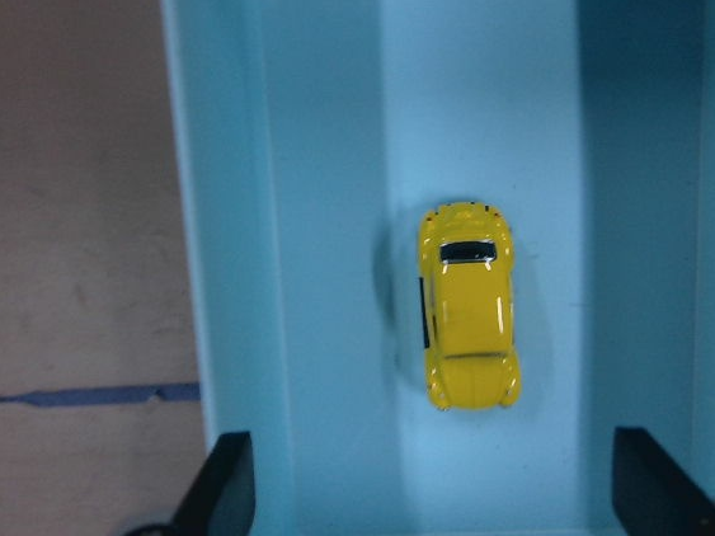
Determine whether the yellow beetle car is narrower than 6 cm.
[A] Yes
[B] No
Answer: A
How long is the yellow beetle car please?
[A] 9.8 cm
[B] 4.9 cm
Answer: A
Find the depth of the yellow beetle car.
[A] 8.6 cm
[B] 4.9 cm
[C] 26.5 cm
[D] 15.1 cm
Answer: C
